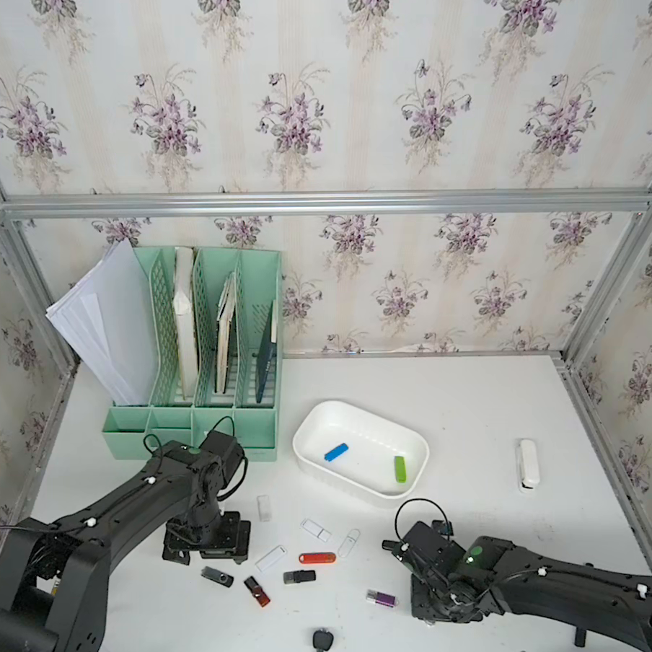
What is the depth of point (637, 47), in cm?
81.3
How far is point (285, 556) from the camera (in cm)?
92.2
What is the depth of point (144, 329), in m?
1.076
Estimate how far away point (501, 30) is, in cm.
80.0
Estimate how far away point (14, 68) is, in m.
0.813
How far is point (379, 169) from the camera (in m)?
0.956
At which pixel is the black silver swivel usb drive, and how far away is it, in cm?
(224, 579), 88.7 cm
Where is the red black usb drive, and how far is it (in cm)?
(254, 587), 87.7 cm
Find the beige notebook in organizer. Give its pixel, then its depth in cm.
(225, 306), 102.3 cm
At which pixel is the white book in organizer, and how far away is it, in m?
(183, 301), 0.947 m
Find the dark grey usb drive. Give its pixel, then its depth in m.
(296, 577), 0.897 m
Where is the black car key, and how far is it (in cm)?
(322, 638), 80.1 cm
